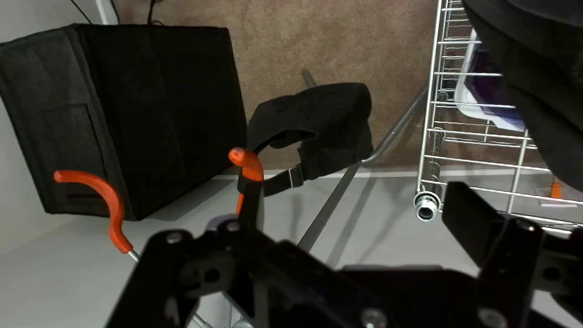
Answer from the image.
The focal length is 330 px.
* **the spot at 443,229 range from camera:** 902 millimetres
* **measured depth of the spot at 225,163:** 1473 millimetres
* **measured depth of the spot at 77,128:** 1090 millimetres
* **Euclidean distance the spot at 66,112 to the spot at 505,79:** 1220 millimetres
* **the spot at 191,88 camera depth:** 1290 millimetres
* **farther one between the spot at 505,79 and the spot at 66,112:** the spot at 66,112
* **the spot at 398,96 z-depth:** 1321 millimetres
